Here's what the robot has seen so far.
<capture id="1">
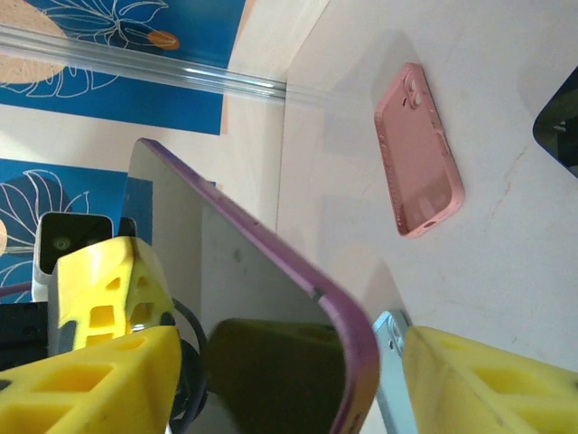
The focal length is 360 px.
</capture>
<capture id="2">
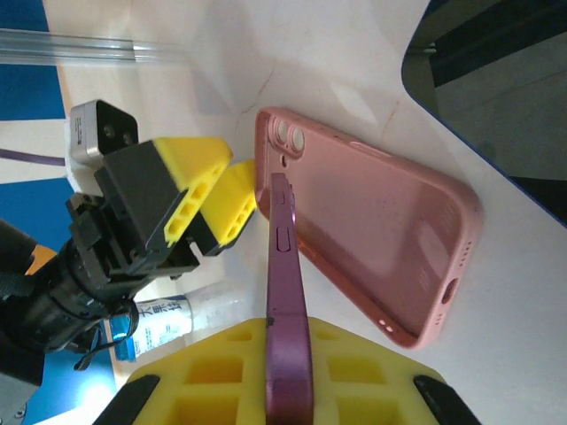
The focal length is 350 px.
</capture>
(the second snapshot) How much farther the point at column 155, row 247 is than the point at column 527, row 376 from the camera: eight centimetres.
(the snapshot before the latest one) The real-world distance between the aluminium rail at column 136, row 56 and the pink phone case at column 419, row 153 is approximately sixty-eight centimetres.
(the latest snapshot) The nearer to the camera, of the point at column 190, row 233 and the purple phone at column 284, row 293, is the purple phone at column 284, row 293.
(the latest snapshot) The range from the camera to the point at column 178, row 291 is sixty-three centimetres.
